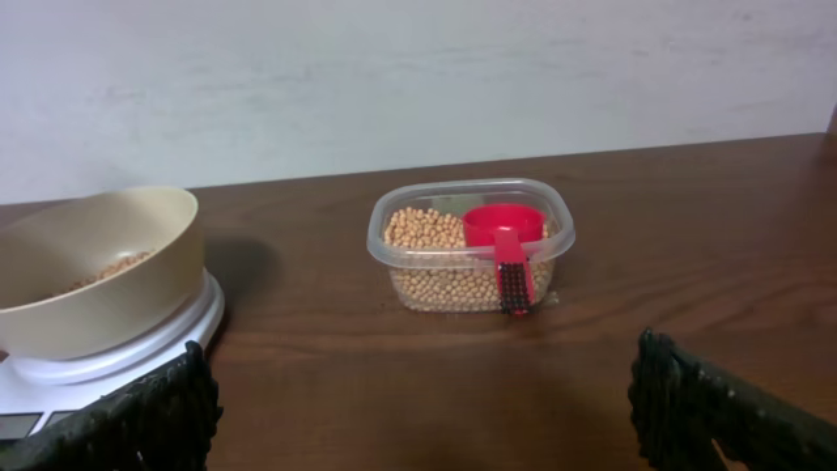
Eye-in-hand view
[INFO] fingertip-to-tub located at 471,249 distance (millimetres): 210
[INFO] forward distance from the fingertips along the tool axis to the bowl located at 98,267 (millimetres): 259
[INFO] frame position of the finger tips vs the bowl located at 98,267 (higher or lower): lower
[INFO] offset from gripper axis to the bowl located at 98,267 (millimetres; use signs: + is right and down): [-287, 115]
